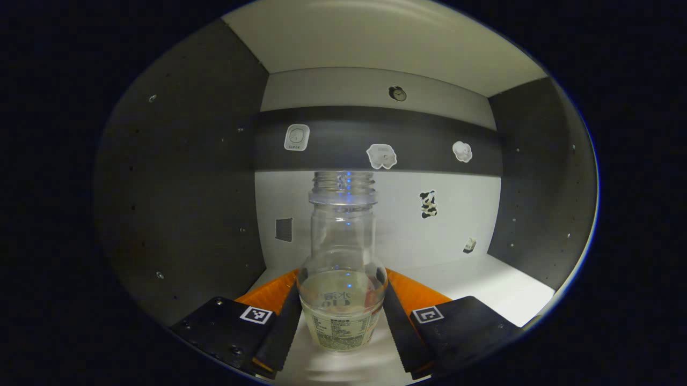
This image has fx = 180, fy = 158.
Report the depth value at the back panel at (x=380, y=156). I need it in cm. 24.3 centimeters
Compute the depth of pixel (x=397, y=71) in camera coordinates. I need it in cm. 22.1 centimeters
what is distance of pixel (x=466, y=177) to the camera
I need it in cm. 24.5 centimeters
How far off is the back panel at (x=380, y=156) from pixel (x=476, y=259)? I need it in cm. 32.8 centimeters
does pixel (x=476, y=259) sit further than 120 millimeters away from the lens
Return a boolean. true
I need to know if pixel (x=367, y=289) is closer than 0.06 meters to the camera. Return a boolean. false
